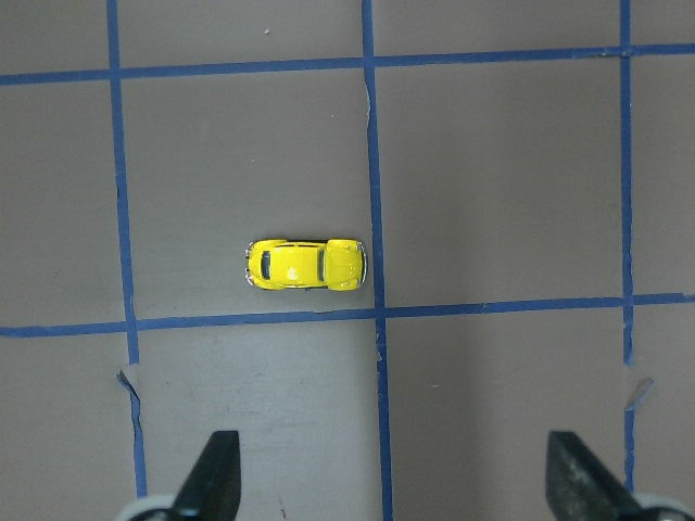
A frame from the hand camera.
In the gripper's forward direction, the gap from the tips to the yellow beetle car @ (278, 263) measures 0.308 meters.
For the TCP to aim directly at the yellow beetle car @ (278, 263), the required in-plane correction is 0.079 meters to the left and 0.024 meters up.
